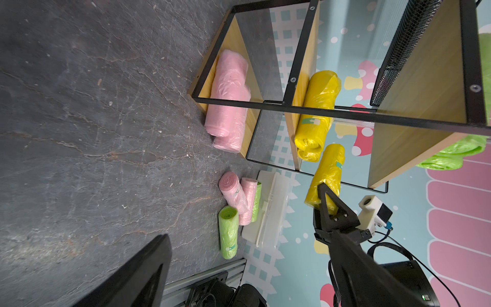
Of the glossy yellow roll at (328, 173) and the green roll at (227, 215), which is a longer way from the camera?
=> the green roll
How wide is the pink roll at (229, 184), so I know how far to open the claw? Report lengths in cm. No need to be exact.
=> 5cm
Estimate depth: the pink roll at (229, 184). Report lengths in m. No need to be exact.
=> 0.42m
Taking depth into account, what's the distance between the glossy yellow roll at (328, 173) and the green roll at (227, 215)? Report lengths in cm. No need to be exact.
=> 27cm
